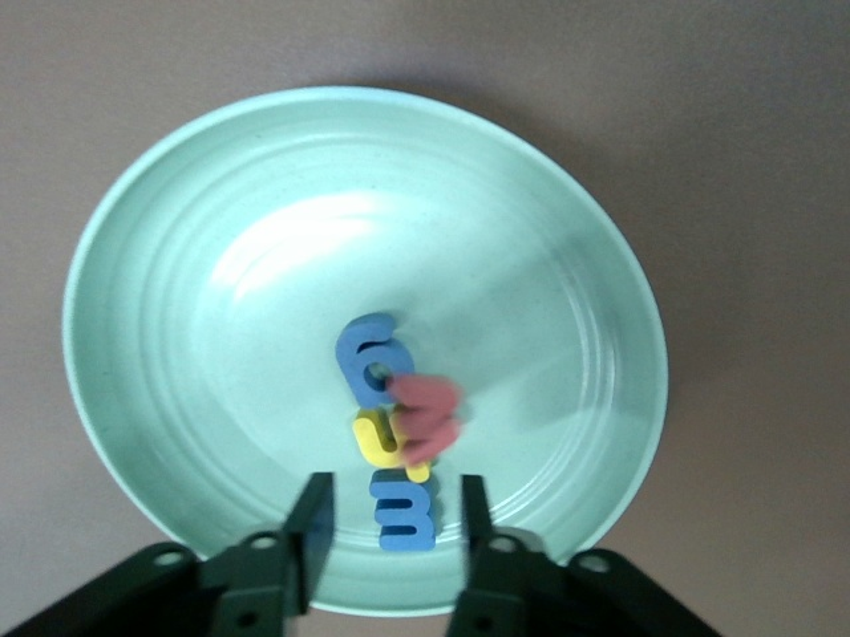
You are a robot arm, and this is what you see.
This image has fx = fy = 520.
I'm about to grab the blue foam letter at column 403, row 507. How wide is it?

2 cm

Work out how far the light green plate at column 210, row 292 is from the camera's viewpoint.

18 cm

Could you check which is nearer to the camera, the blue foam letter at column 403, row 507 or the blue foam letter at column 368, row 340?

the blue foam letter at column 368, row 340

